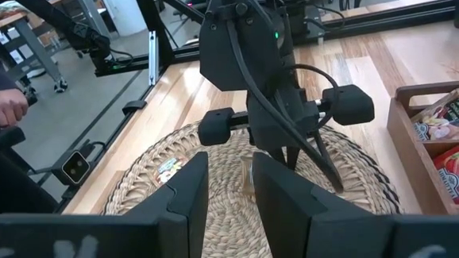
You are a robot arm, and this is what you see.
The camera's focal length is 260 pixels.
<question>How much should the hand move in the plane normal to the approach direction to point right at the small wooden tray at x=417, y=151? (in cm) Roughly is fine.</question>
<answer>right: 21 centimeters, down: 7 centimeters</answer>
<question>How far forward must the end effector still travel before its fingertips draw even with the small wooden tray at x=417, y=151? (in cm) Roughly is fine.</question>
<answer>approx. 14 centimeters</answer>
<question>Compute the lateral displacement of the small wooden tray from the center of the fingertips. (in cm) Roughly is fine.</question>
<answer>right: 21 centimeters</answer>
